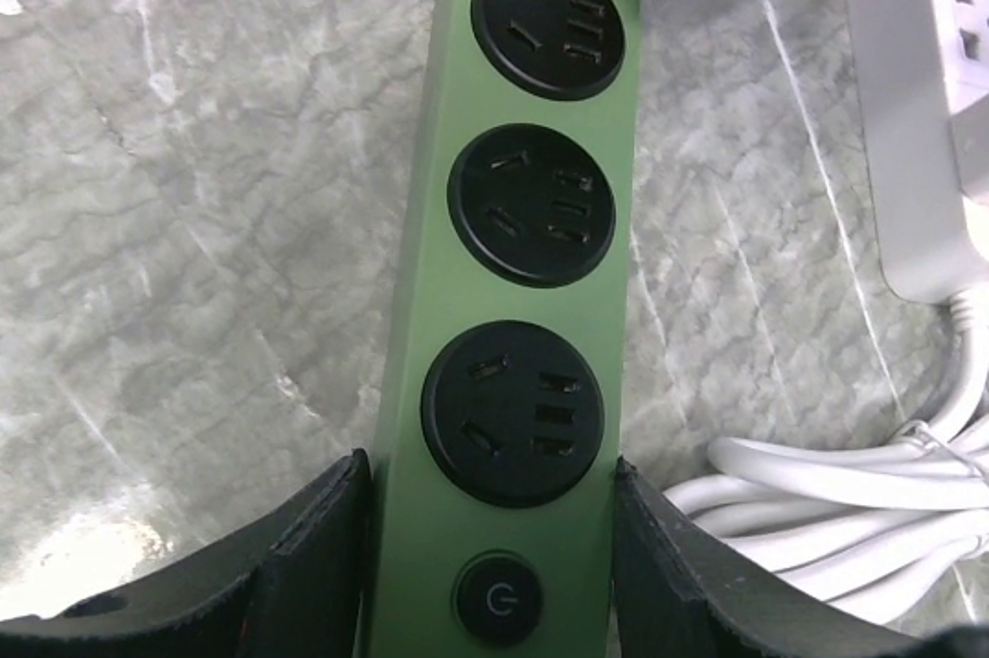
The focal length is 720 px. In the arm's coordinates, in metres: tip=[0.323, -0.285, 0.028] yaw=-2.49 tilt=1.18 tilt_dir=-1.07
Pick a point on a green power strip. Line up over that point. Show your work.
Green power strip: at (522, 190)
Where the gripper would land: (494, 481)
Offset right in the image ≈ -0.001 m
Offset up in the image ≈ 0.058 m
Image right, in the arm's axes = (cos(yaw), sin(yaw)) = (cos(-2.49), sin(-2.49)) = (-0.795, -0.606)
Image up, in the arm's axes = (-sin(yaw), cos(yaw)) = (0.606, -0.795)
Move = offset right · image right + offset up · image up = -0.001 · (-0.795, -0.606) + 0.058 · (0.606, -0.795) = (0.036, -0.046) m
Target = tip + move = (0.323, -0.285) + (0.036, -0.046) = (0.359, -0.331) m
Distance to move = √(0.036² + (-0.046)²) = 0.058 m
Lined up before the move (within 0.02 m)? 0.058 ≥ 0.02, so no
